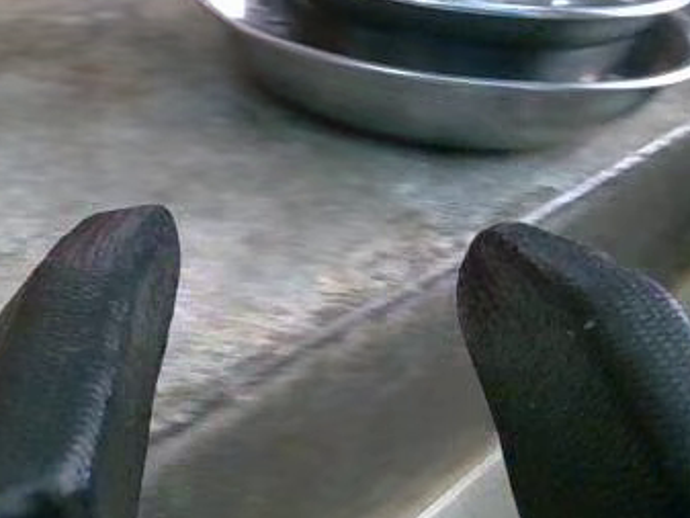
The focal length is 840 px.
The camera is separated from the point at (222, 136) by 9 inches.
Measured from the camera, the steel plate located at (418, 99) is 9 inches away.
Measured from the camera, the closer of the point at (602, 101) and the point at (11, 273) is the point at (11, 273).
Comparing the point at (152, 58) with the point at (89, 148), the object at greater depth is the point at (152, 58).
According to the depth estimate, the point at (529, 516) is 3 inches from the camera.
